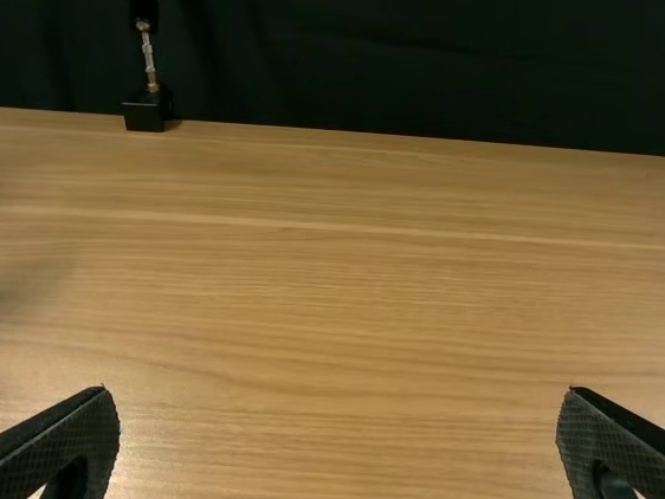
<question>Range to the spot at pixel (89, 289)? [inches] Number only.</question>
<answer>13.0</answer>
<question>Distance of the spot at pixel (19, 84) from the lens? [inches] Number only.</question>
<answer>27.1</answer>
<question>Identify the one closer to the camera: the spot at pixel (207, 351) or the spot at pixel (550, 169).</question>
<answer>spot at pixel (207, 351)</answer>
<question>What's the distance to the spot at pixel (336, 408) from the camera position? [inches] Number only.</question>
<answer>10.4</answer>
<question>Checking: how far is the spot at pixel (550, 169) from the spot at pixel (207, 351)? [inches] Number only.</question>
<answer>18.3</answer>
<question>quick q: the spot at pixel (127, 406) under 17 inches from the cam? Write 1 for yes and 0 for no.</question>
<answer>1</answer>
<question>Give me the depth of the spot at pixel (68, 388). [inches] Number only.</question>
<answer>10.4</answer>
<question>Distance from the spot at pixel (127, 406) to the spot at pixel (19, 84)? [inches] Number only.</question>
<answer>25.7</answer>
